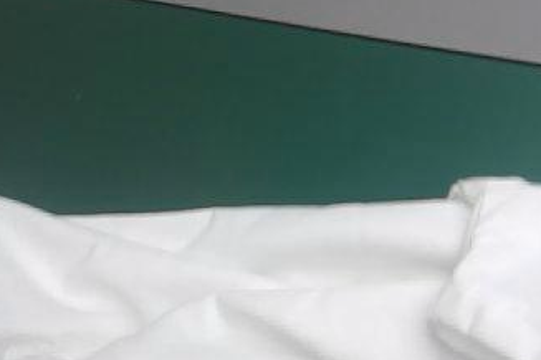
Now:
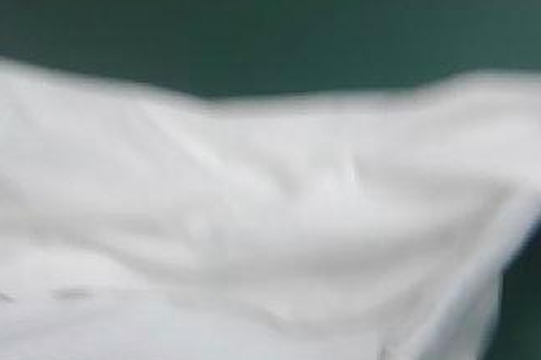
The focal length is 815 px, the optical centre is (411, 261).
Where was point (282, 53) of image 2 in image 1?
[155, 147]
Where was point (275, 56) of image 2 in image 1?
[147, 151]
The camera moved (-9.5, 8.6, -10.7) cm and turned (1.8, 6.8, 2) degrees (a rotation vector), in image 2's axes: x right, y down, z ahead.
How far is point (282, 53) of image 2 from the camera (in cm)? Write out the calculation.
In image 1: (155, 147)
Lens distortion: small
With the camera's turn undone = (155, 147) rotated by (-1.8, -6.8, -2) degrees = (42, 179)
Disparity in x = 42 − 282 = -240 px
Pixels from centre = 42 − 411 = -369 px
Depth = (focal length × move right − pixels from centre × move ahead) / disparity = (815 × (-9.5) − (-369) × (-10.7)) / (-240) = (-7742.5 − 3948.3) / (-240) = -11690.8 / (-240) = 48.7 cm
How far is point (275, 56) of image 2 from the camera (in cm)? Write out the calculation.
In image 1: (147, 151)
Lens distortion: small
With the camera's turn undone = (147, 151) rotated by (-1.8, -6.8, -2) degrees = (33, 184)
Disparity in x = 33 − 275 = -242 px
Pixels from centre = 33 − 411 = -378 px
Depth = (focal length × move right − pixels from centre × move ahead) / disparity = (815 × (-9.5) − (-378) × (-10.7)) / (-242) = (-7742.5 − 4044.6) / (-242) = -11787.1 / (-242) = 48.7 cm
